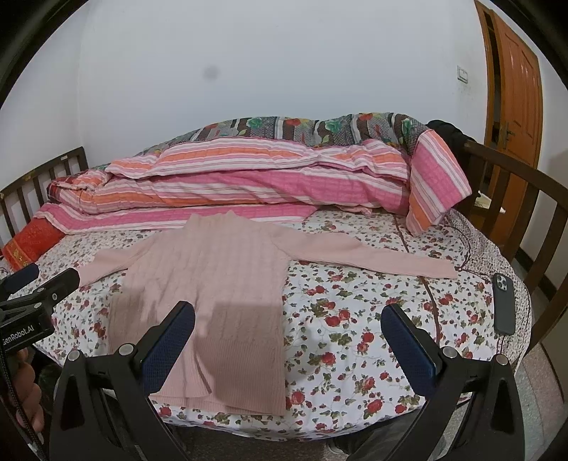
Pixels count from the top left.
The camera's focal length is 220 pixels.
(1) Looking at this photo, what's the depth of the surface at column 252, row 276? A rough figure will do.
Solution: 41 centimetres.
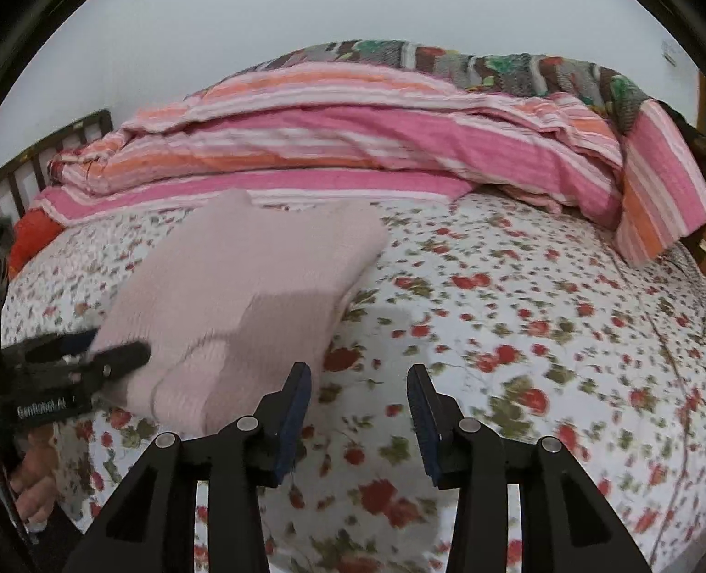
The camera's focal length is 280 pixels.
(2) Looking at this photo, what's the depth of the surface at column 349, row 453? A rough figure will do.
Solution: 13 centimetres.
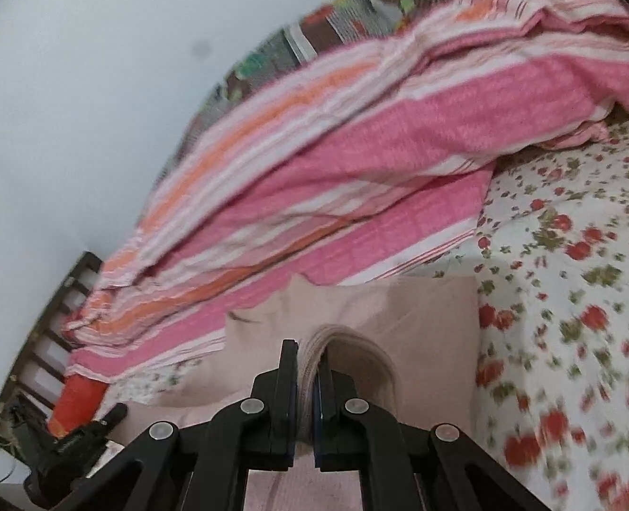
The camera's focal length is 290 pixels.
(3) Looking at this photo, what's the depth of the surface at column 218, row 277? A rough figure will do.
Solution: 43 centimetres.
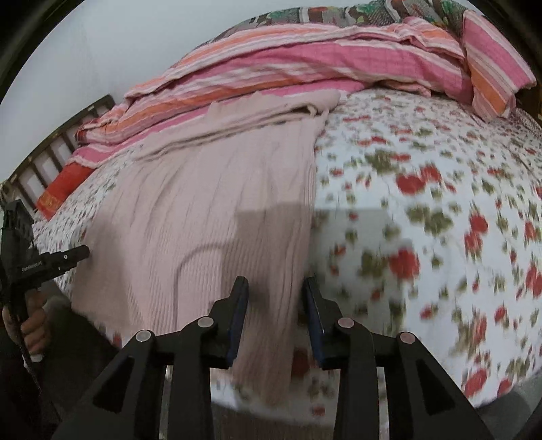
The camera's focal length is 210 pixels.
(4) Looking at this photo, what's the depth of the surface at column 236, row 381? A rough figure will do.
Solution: 11 centimetres.
